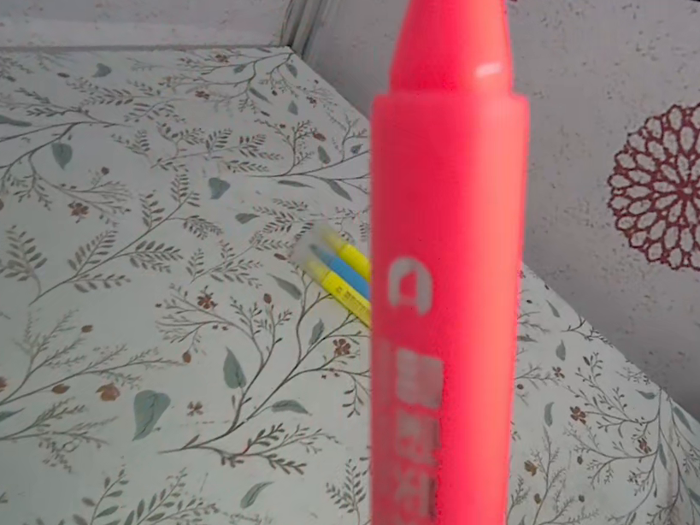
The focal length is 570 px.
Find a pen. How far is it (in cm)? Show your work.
Position in the image: (450, 305)
Edge pixels: (370, 284), (520, 287)
Apparent span = √((520 − 370)² + (287 − 284)²) = 150 px
Physical span ≈ 1.5 cm
Depth = focal length × physical span / apparent span = 570 × 1.5 / 150 = 5.7 cm
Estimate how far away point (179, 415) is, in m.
0.356
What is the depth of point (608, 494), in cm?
48.9
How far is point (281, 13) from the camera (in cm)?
78.9
